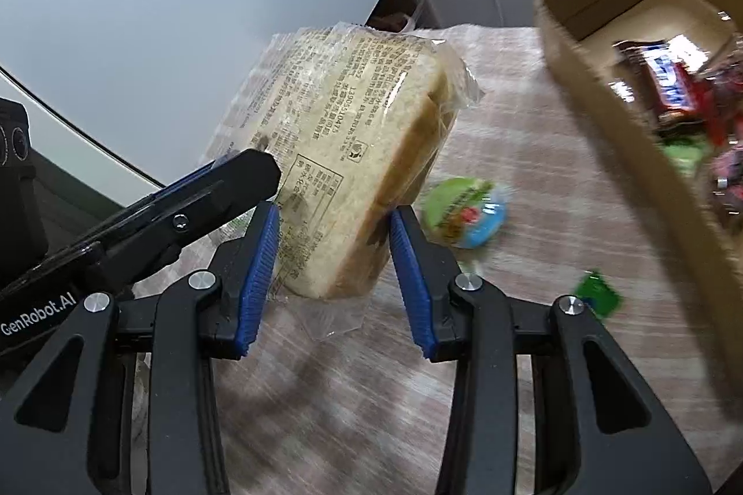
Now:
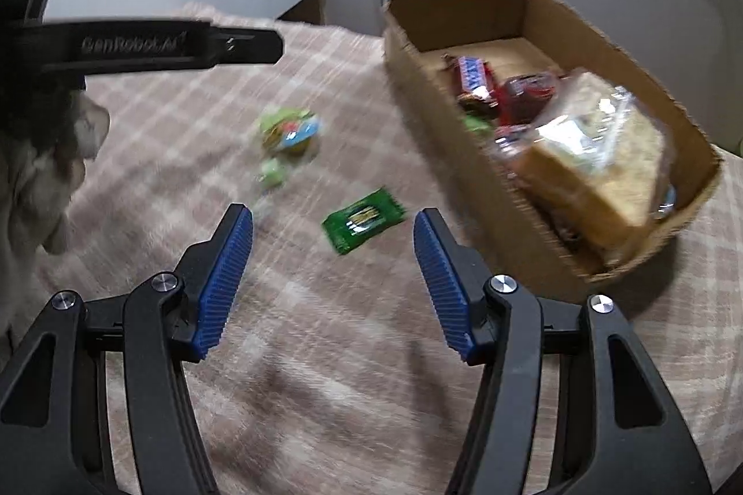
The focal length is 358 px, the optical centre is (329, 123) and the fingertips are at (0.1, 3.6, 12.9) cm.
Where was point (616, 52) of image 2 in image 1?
out of view
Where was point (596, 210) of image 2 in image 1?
out of view
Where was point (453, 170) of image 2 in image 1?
[666, 224]
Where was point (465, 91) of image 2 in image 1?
[666, 106]
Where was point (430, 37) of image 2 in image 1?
[586, 17]
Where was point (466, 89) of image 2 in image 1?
[666, 105]
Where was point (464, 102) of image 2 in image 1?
[669, 125]
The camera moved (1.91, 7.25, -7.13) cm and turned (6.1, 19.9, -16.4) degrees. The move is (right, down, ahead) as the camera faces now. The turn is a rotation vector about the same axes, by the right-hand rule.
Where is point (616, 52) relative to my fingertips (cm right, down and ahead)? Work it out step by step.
In image 1: out of view, so can't triangulate
Depth by eye ≈ 21.3 cm
Right of the camera ≈ 22.9 cm
Down from the camera ≈ -5.6 cm
From the fingertips = (right, down, depth) - fingertips = (22.9, -5.6, 21.3) - (0.1, 3.6, 12.9) = (22.8, -9.2, 8.4) cm
If I closed now, would that point be between the fingertips? no
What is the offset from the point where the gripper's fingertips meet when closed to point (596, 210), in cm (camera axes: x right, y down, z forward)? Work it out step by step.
In image 1: out of view, so can't triangulate
Depth by eye ≈ 13.4 cm
Right of the camera ≈ 12.9 cm
Down from the camera ≈ 4.2 cm
From the fingertips = (right, down, depth) - fingertips = (12.9, 4.2, 13.4) - (0.1, 3.6, 12.9) = (12.8, 0.6, 0.5) cm
If I closed now, would that point be between the fingertips? no
